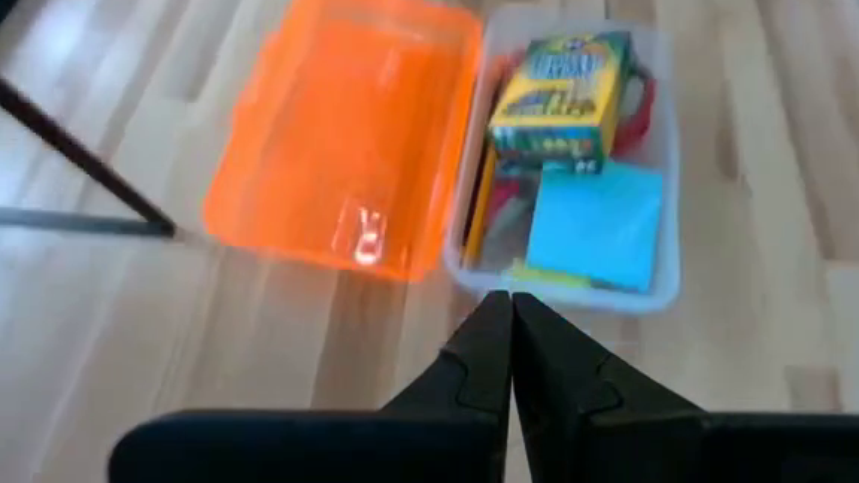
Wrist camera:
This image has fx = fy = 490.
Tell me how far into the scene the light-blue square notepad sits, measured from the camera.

about 0.297 m

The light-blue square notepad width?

about 0.078 m

